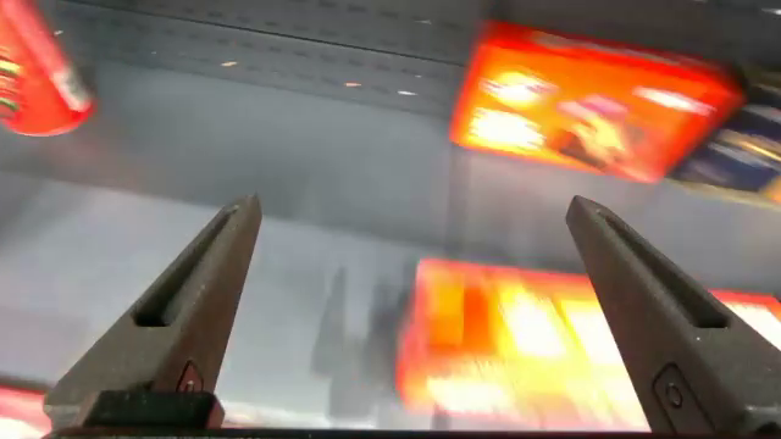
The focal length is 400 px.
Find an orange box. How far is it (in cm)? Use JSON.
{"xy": [583, 104], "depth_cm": 35.4}
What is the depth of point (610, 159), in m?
0.390
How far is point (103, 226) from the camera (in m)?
0.314
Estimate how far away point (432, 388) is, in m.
0.231
